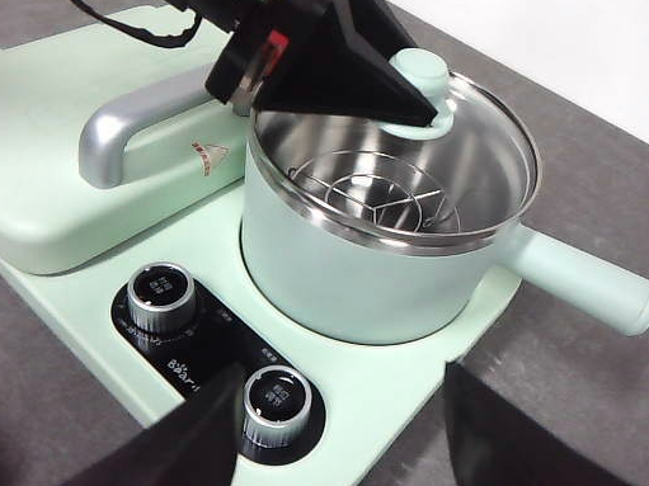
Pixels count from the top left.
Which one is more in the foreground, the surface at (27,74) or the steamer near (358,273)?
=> Of the surface at (27,74) and the steamer near (358,273), the camera is closer to the steamer near (358,273).
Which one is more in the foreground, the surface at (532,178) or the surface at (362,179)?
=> Of the surface at (532,178) and the surface at (362,179), the camera is closer to the surface at (532,178).
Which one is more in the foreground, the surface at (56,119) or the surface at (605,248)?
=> Of the surface at (56,119) and the surface at (605,248), the camera is closer to the surface at (56,119).
